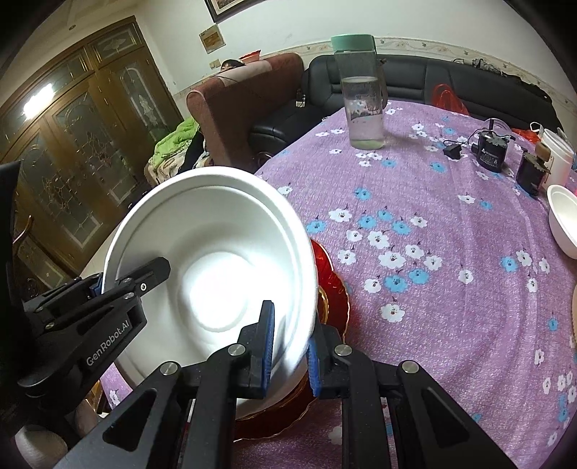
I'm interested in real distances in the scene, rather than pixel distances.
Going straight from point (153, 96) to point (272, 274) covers 335 cm.
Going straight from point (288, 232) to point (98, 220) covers 307 cm.
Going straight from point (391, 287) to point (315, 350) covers 14 cm.
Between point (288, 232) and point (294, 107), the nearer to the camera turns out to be point (288, 232).
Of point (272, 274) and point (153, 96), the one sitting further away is point (153, 96).
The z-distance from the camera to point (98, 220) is 205 cm.
